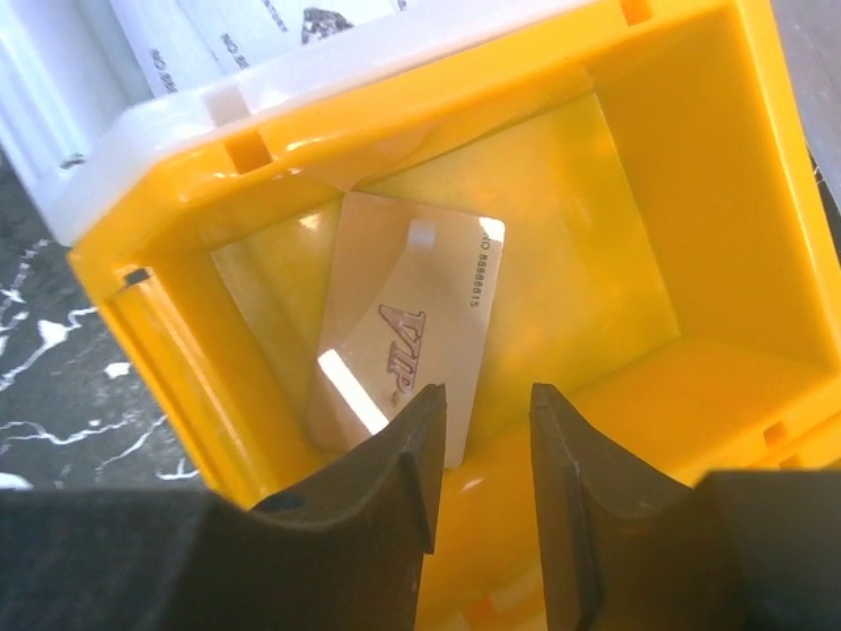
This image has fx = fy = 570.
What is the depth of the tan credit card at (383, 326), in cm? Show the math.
Physical span: about 5.4 cm
Endpoints: (323, 316), (484, 345)
Span in the image = sqrt((484 - 323)^2 + (345 - 316)^2) = 164 px
Distance from the camera = focal length * physical span / span in the image = 570 * 5.4 / 164 = 18.8 cm
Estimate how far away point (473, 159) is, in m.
0.197
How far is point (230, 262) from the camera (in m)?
0.181
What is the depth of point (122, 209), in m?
0.119
